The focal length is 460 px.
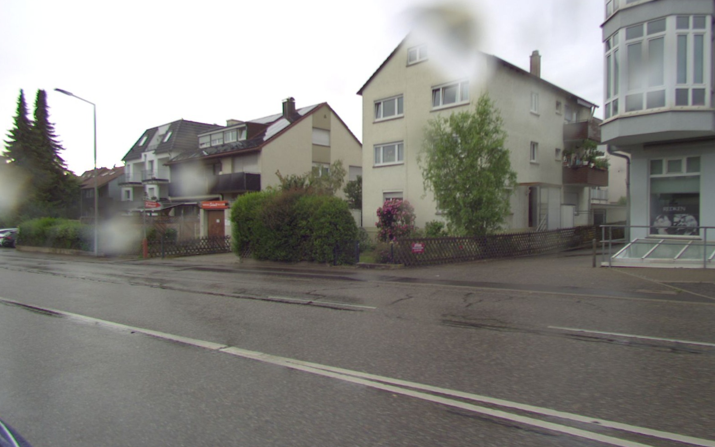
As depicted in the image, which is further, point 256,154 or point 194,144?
point 194,144

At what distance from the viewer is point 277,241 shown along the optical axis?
17.2 metres

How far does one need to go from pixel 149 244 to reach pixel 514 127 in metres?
19.8

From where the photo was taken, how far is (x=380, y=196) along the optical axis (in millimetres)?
27861

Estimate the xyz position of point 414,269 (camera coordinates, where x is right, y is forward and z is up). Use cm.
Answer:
(175, 1396, -136)

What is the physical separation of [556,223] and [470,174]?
1069cm

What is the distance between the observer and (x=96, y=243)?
2623 centimetres

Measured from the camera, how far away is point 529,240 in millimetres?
19950

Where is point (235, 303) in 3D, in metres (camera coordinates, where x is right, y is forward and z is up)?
(-4.88, 18.79, -3.14)

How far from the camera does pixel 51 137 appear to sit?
60877 mm

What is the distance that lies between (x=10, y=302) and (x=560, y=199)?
2430cm

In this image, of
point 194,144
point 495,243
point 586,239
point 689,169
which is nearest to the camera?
point 689,169

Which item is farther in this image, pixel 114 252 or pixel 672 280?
pixel 114 252

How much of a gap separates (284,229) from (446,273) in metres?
6.66

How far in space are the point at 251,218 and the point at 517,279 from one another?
35.8ft

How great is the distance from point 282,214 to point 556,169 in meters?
18.7

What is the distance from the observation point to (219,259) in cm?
2221

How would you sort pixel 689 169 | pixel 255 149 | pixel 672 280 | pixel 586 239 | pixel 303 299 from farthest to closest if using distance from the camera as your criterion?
pixel 255 149 → pixel 586 239 → pixel 303 299 → pixel 689 169 → pixel 672 280

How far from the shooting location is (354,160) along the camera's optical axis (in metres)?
38.9

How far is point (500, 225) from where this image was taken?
716 inches

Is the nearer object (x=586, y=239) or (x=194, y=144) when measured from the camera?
(x=586, y=239)

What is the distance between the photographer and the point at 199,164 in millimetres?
39285

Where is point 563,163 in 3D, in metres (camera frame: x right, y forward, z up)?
(13.08, 28.41, 3.71)
